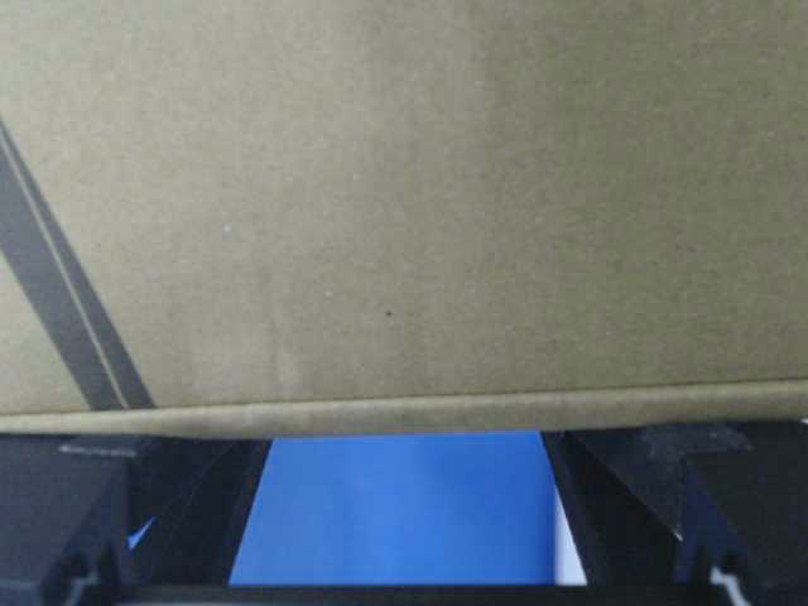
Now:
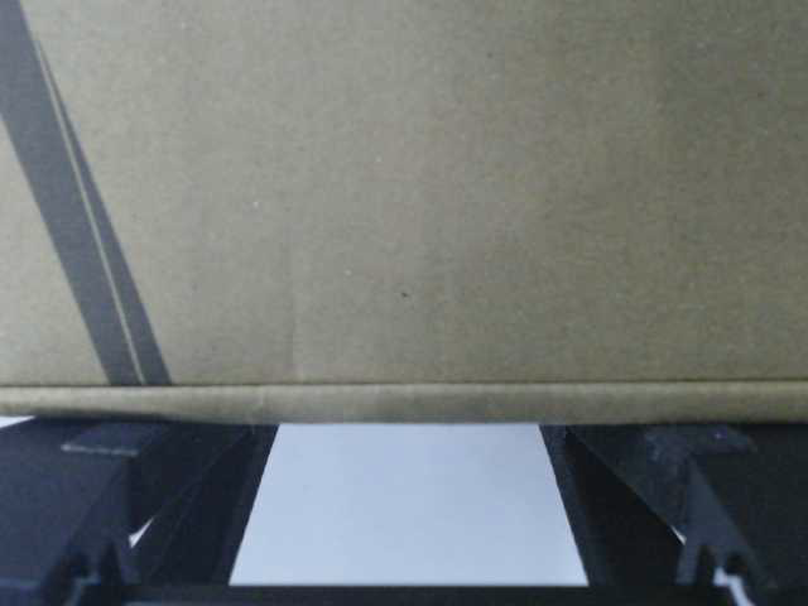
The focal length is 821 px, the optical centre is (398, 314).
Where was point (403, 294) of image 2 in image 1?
moved
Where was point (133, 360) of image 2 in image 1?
moved
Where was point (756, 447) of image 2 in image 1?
on the gripper
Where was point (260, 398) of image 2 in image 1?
moved
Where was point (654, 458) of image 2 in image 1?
on the gripper
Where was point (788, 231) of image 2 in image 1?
moved
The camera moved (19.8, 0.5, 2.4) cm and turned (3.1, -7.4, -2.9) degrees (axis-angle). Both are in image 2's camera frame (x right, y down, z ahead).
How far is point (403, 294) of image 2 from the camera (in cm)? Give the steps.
Same point in image 1: it moved, so can't triangulate
Estimated depth ≈ 9.3 cm
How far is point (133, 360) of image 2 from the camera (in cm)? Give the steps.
Same point in image 1: it moved, so can't triangulate
Estimated depth ≈ 9.9 cm
